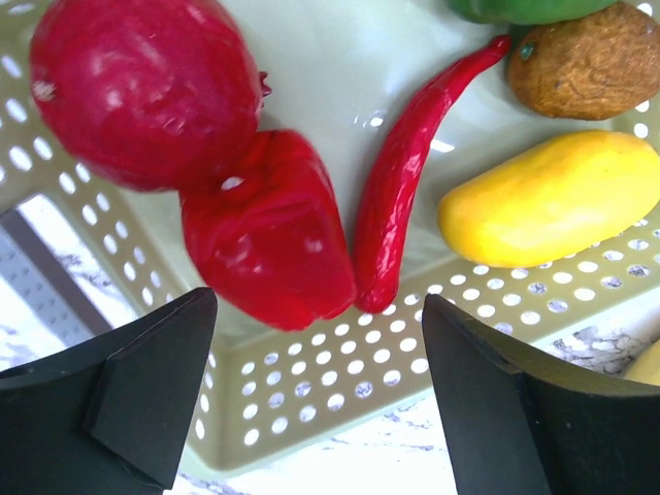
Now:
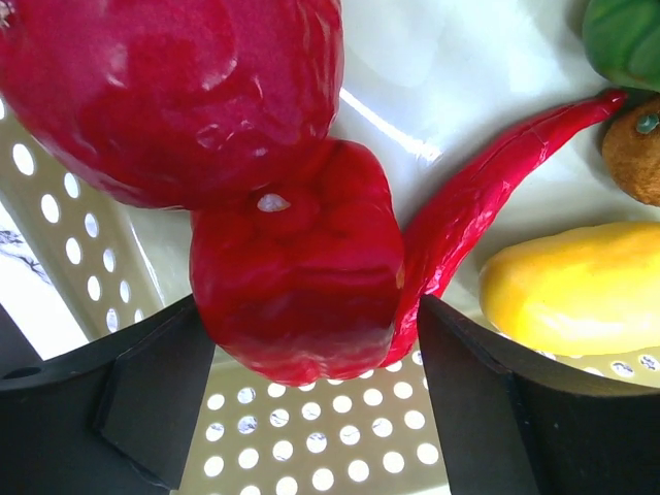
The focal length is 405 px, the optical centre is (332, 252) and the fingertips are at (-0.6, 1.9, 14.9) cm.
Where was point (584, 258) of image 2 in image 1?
[511, 176]
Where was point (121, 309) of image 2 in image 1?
[154, 290]
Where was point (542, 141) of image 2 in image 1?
[444, 91]
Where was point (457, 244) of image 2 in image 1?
[399, 187]
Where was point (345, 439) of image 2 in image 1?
[352, 371]
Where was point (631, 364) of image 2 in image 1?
[595, 260]
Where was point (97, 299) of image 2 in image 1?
[133, 279]
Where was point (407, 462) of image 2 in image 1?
[403, 375]
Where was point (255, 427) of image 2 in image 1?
[280, 378]
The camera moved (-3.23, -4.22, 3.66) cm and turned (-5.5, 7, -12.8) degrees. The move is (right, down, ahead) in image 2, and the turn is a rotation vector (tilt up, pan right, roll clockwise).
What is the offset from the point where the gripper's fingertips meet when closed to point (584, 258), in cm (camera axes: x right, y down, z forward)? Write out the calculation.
In image 1: (511, 176)
Lens distortion: small
With the camera's turn undone = (511, 176) rotated by (5.5, -7, 12.8) degrees = (474, 175)
Parallax in x = 474 − 584 = -110 px
Pixels from centre = 474 − 332 = 142 px
Depth = (focal length × move right − pixels from centre × move ahead) ÷ parallax = (405 × (-3.23) − 142 × 3.66) ÷ (-110) = (-1308.15 − 519.72) ÷ (-110) = -1827.87 ÷ (-110) = 16.6 cm
Right of the camera = (x − centre x) × depth ÷ focal length = (584 − 332) × 16.6 ÷ 405 = 10.3 cm
Down from the camera = (y − centre y) × depth ÷ focal length = (258 − 252) × 16.6 ÷ 405 = 0.2 cm
Offset = (right, down, depth) − fingertips = (10.3, 0.2, 16.6) − (-0.6, 1.9, 14.9) = (10.9, -1.7, 1.7) cm
Between the fingers? no
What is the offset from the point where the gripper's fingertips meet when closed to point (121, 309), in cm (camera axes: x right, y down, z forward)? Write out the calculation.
In image 1: (154, 290)
Lens distortion: small
With the camera's turn undone = (154, 290) rotated by (5.5, -7, 12.8) degrees = (92, 204)
Parallax in y = 204 − 309 = -105 px
Pixels from centre = 204 − 252 = -48 px
Depth = (focal length × move down − pixels from centre × move ahead) ÷ parallax = (405 × (-4.22) − (-48) × 3.66) ÷ (-105) = (-1709.1 − (-175.68)) ÷ (-105) = -1533.42 ÷ (-105) = 14.6 cm
Right of the camera = (x − centre x) × depth ÷ focal length = (121 − 332) × 14.6 ÷ 405 = -7.6 cm
Down from the camera = (y − centre y) × depth ÷ focal length = (309 − 252) × 14.6 ÷ 405 = 2.1 cm
Offset = (right, down, depth) − fingertips = (-7.6, 2.1, 14.6) − (-0.6, 1.9, 14.9) = (-7.0, 0.2, -0.3) cm
Between the fingers? no
